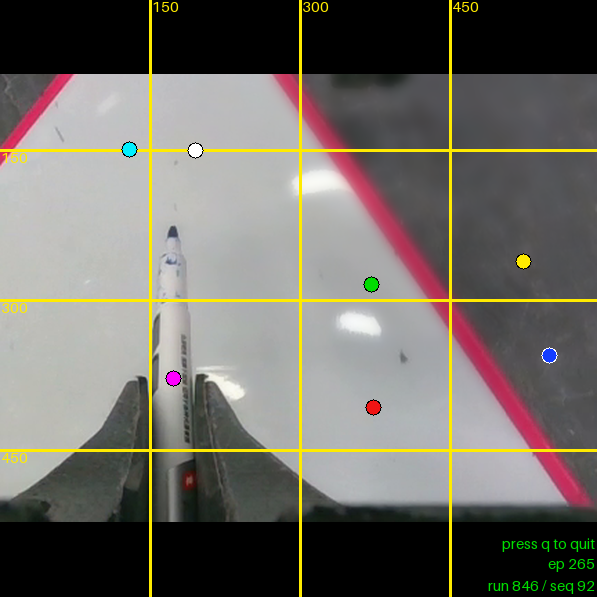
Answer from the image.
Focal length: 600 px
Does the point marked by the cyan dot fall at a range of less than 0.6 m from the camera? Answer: Yes.
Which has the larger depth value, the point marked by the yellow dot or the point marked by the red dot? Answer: The point marked by the yellow dot sits farther back.
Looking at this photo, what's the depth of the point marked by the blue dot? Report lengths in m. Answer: Around 0.462 m.
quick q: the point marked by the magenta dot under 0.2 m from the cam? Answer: Yes.
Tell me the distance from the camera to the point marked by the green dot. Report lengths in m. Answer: The depth is 0.226 m.
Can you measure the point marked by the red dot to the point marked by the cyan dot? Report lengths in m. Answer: That's roughly 0.147 m.
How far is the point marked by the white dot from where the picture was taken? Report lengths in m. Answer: That's 0.240 m.
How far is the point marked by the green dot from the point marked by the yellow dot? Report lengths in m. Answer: Estimated: 0.284 m.
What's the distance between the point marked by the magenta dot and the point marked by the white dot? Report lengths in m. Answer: Roughly 0.132 m in a straight line.
